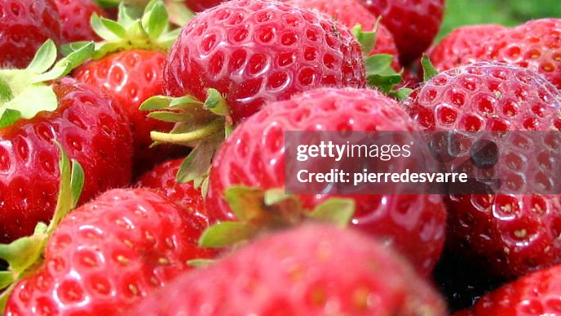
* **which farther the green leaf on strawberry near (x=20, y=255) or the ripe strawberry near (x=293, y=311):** the green leaf on strawberry
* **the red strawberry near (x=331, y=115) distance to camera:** 0.142 m
